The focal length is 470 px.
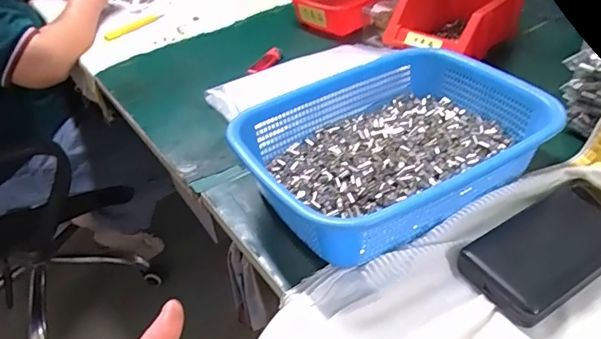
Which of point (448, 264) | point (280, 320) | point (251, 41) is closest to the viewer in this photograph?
point (280, 320)

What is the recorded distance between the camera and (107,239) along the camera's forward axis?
1352 mm

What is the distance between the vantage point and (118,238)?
1.35 metres

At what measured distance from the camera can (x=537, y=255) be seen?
0.37 m

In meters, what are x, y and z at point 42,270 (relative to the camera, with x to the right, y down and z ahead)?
(-0.710, 0.277, 1.289)

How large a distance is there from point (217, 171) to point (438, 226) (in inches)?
9.80

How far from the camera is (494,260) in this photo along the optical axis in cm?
36.8

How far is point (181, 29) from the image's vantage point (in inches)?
33.28

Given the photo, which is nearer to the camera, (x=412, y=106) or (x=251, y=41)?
(x=412, y=106)

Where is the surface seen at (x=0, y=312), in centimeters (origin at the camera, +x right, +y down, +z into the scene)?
(-81.3, 38.7, 127.0)

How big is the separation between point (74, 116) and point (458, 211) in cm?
85.6

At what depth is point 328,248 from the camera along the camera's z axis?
0.38 m

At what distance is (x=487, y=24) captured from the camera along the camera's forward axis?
60.8 centimetres

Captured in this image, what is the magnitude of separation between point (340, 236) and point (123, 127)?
755mm

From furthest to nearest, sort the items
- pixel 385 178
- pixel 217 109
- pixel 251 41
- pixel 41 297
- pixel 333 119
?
pixel 41 297
pixel 251 41
pixel 217 109
pixel 333 119
pixel 385 178

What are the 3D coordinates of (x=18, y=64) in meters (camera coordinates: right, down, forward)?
(-0.453, -0.169, 0.753)

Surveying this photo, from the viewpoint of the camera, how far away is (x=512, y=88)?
482mm

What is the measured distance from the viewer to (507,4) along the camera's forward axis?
0.63 metres

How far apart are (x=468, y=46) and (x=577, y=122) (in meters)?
0.17

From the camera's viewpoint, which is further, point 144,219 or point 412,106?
point 144,219

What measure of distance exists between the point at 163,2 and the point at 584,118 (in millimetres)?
768

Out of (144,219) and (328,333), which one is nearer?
(328,333)

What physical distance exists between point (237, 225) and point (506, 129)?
11.69 inches
